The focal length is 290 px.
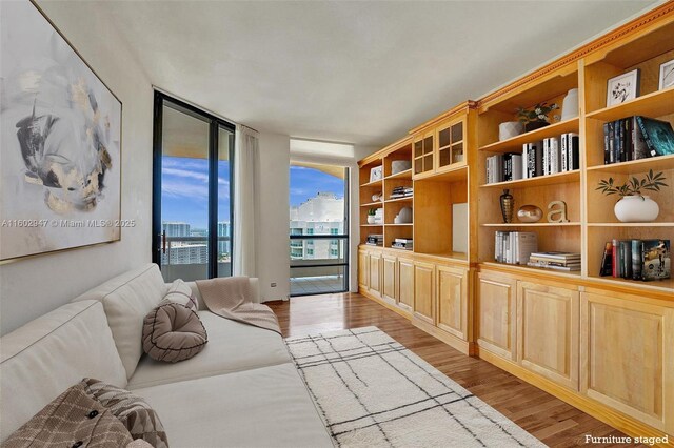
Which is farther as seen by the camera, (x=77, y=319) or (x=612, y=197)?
(x=612, y=197)

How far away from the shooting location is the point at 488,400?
2.01m

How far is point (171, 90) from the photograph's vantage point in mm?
3051

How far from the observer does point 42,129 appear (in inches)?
46.5

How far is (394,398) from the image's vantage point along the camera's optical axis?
2033mm

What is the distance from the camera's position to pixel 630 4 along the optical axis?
1824 mm

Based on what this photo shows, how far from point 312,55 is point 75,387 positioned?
2.52 meters

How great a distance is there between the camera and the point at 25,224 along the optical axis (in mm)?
1109

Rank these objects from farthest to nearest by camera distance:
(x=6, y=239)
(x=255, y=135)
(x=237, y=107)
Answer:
(x=255, y=135) > (x=237, y=107) > (x=6, y=239)

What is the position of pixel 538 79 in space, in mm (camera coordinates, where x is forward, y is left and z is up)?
(2273, -1563, 1122)

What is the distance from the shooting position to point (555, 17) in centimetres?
195

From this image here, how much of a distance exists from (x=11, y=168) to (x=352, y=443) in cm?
196

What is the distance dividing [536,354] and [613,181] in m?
1.35

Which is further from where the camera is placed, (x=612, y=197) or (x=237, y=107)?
(x=237, y=107)

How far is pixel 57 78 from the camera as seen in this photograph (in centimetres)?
129

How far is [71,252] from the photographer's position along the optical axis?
57.9 inches

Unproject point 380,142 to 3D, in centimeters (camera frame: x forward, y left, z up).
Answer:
(511, -76, 142)

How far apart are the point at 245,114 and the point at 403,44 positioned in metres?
2.25

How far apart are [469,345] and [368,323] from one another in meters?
1.21

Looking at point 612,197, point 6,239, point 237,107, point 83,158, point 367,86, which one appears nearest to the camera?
point 6,239

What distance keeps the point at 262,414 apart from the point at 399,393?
1271 millimetres

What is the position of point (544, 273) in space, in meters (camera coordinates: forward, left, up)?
(2.14, -1.51, -0.36)

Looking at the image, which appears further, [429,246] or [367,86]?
[429,246]
